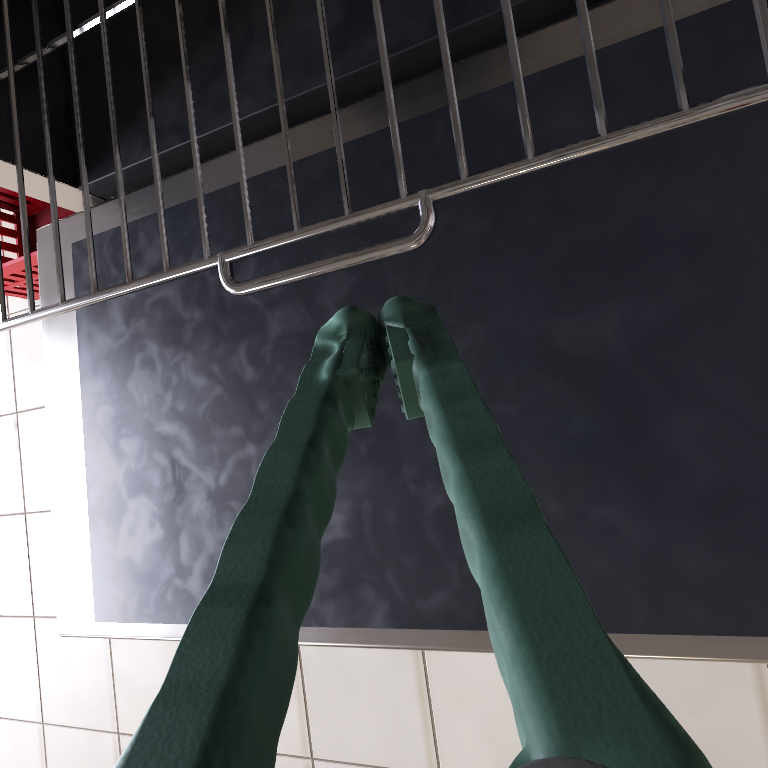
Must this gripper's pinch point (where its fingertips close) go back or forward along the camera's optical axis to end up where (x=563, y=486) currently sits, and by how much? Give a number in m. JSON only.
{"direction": "forward", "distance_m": 0.148}

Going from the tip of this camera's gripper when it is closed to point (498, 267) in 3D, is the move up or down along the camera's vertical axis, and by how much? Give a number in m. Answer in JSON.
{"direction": "up", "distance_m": 0.060}

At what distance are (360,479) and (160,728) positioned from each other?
0.31 metres

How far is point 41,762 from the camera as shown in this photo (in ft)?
3.40

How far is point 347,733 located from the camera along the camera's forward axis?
2.573ft

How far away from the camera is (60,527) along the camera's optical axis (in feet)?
1.61

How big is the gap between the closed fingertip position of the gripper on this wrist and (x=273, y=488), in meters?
0.08

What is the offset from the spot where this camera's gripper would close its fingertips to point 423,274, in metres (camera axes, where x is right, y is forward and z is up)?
(0.027, 0.190, 0.059)

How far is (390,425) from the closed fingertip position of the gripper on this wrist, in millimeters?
198

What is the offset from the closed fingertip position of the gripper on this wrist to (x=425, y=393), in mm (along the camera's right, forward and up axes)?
(10, -51, -16)

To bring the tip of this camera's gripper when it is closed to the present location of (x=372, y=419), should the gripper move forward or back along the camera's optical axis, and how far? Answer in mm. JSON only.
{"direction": "back", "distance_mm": 27}

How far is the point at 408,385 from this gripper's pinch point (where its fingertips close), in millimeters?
37

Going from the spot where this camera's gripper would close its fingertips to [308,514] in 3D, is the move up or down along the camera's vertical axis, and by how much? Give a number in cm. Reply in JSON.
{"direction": "down", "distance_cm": 3.8}

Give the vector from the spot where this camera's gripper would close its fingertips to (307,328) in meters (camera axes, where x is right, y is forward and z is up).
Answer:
(-0.055, 0.224, 0.027)

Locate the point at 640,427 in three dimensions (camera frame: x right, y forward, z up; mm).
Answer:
(145, 306, -25)

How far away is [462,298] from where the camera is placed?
1.152 feet

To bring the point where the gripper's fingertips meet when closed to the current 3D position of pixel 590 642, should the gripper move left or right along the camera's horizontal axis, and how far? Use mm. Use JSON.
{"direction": "right", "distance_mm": 24}

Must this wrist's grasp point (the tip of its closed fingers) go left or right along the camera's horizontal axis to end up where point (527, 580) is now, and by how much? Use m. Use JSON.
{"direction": "right", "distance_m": 0.019}

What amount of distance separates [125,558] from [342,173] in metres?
0.37

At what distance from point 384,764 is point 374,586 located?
561 millimetres
